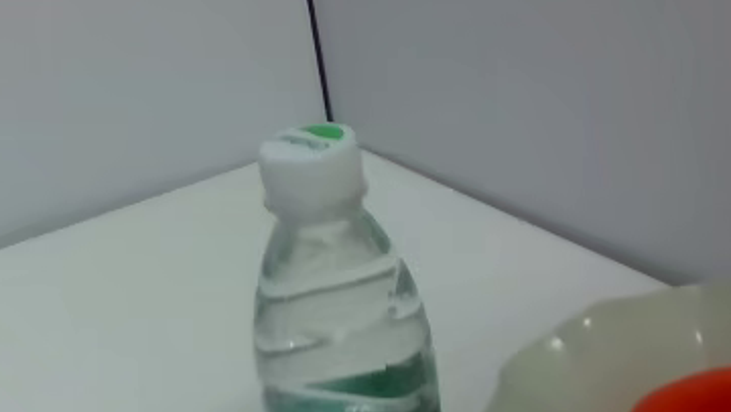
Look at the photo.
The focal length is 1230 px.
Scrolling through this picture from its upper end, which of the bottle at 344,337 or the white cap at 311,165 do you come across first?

The white cap.

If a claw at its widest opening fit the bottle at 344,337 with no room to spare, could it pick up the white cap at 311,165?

Yes.

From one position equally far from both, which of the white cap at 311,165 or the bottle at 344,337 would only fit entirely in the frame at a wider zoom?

The bottle.

